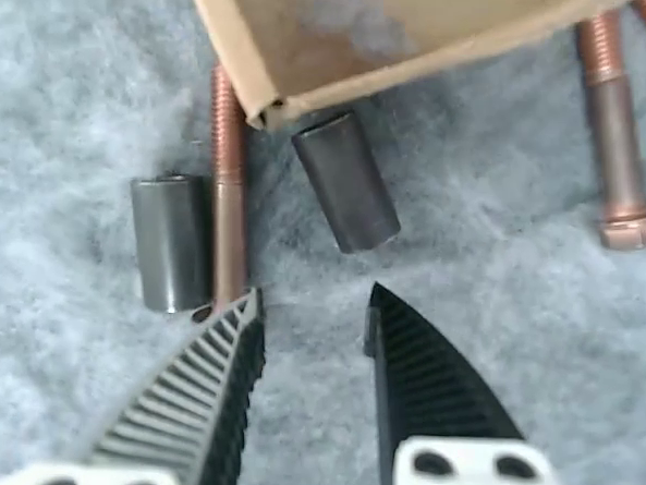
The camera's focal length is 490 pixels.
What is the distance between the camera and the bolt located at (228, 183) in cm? 12.0 centimetres.
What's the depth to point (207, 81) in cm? 12.0 centimetres.
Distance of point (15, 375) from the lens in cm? 14.1 centimetres.
